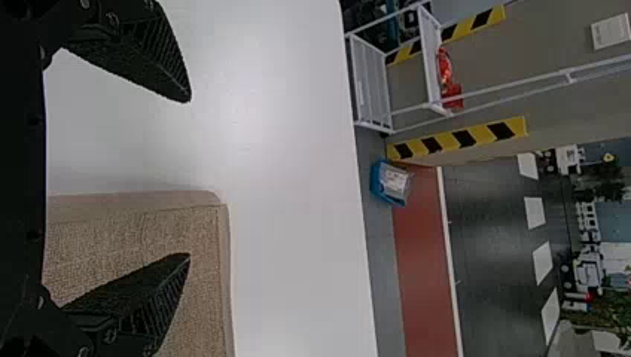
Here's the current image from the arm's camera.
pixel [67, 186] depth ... 0.20 metres
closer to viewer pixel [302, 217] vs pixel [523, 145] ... pixel [302, 217]
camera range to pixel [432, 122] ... 1.88 metres
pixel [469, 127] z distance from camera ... 1.79 metres
